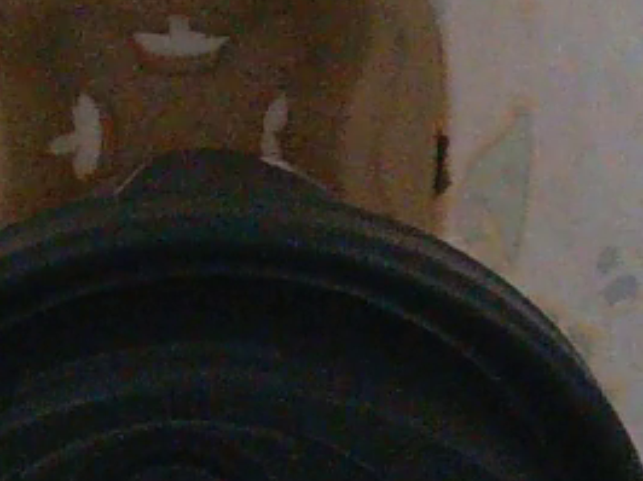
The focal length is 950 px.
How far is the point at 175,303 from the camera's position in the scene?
80mm

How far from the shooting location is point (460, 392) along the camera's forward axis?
0.082 meters

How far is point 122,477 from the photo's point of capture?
0.235ft

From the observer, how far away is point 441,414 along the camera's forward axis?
0.076 m

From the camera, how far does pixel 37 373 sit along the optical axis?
7.5 cm

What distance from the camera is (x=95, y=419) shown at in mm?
69

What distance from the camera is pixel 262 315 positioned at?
79 mm

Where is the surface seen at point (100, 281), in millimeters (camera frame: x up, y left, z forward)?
(-4, 19, 79)

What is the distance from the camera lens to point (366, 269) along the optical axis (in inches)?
3.22

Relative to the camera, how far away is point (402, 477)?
73mm
